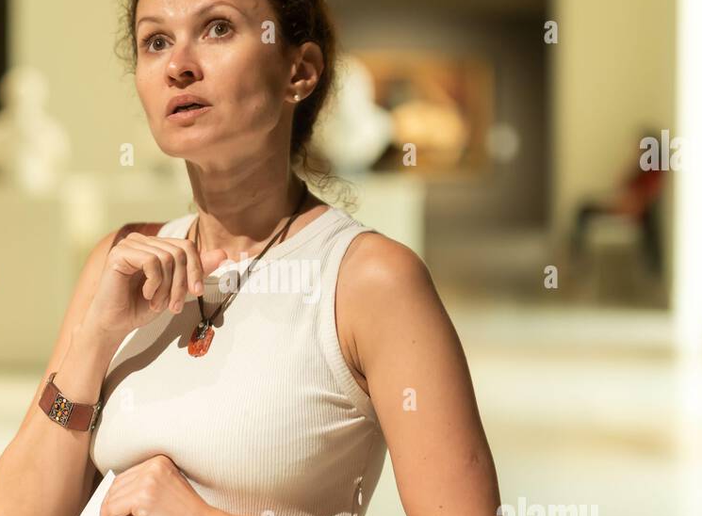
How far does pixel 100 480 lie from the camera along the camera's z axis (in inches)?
81.2

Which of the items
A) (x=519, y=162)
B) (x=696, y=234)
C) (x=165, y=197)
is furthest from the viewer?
(x=519, y=162)

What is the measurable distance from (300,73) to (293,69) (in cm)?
2

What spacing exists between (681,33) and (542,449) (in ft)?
30.0

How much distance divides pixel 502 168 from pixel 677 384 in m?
16.8

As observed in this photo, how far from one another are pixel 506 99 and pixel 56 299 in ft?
54.2

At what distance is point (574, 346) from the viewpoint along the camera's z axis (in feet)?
40.9

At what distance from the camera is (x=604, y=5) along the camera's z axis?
799 inches

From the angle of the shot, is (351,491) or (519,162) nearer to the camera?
(351,491)

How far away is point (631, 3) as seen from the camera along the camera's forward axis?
798 inches

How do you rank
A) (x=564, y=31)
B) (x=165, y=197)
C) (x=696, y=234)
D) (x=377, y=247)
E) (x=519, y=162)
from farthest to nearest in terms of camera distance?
(x=519, y=162) → (x=564, y=31) → (x=696, y=234) → (x=165, y=197) → (x=377, y=247)

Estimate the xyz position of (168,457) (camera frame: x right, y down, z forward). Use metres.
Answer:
(-0.24, 0.26, 1.88)

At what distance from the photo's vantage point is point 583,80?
2028cm

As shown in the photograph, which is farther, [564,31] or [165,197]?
[564,31]

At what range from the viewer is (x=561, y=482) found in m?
7.09

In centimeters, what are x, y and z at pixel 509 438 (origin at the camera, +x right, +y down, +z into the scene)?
(89, 101, 828)

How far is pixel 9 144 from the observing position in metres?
11.8

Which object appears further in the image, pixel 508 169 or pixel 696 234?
pixel 508 169

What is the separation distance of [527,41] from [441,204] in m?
3.30

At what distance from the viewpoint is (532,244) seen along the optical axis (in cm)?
2401

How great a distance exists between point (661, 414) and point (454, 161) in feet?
61.9

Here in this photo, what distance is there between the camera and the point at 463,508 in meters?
1.82

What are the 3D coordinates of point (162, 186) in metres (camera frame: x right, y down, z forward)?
(-1.56, -0.59, 12.15)
